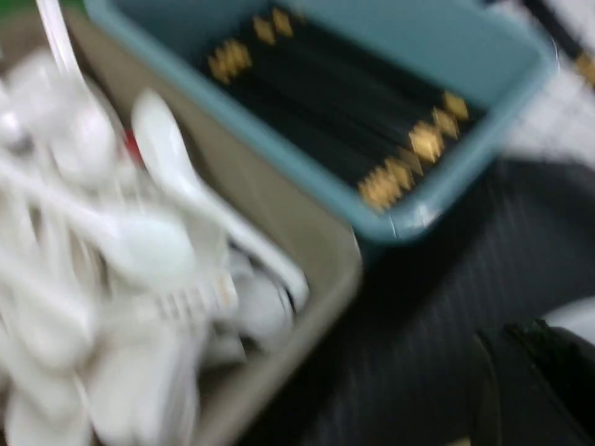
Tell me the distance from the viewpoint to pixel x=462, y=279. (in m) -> 0.442 m
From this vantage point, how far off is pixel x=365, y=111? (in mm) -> 496 mm
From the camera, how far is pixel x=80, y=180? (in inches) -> 15.8 in
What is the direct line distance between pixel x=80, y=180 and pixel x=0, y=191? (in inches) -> 2.0 in
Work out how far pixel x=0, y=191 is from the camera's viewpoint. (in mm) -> 377 mm
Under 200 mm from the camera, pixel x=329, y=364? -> no
